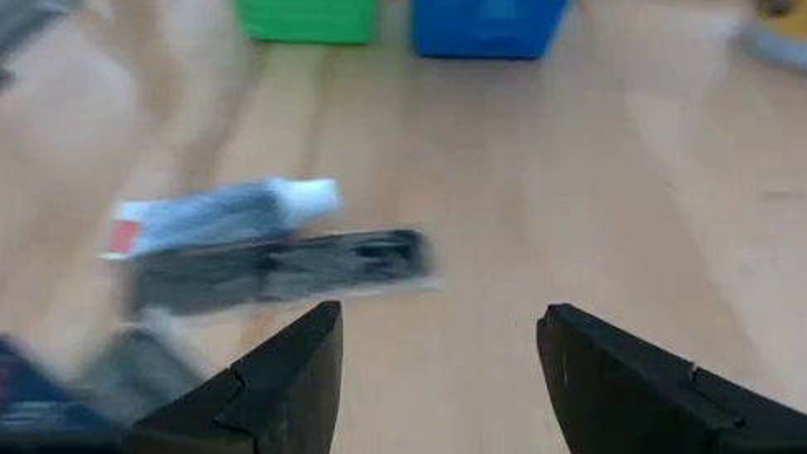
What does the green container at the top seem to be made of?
It looks like plastic.
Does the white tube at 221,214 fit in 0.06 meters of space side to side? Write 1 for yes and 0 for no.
1
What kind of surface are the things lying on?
A light wood-grain surface.
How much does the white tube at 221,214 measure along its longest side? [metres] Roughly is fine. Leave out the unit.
0.10
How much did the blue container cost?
The photo can't show its price.
